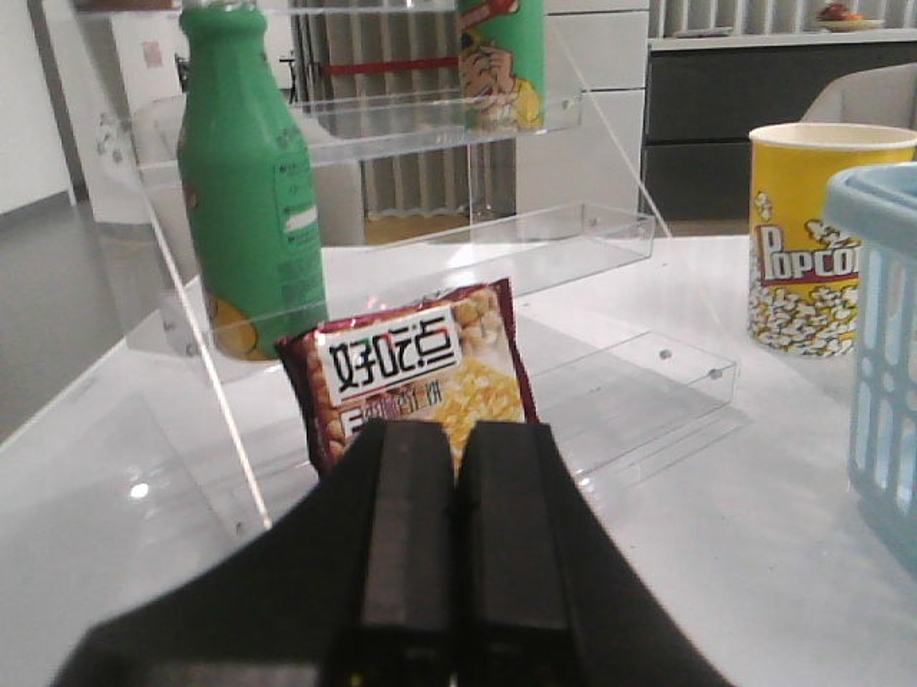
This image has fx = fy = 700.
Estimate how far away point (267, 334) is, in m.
0.37
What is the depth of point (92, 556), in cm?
39.1
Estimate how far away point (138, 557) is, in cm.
38.9
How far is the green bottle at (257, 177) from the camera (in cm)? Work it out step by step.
Actual size ≈ 6.3 cm
Edge pixels: (184, 190), (310, 168)
Size in the image = √((310 − 184)² + (190 − 168)²) = 128 px
Distance = focal length × actual size / size in the image = 700 × 6.3 / 128 = 34.5 cm
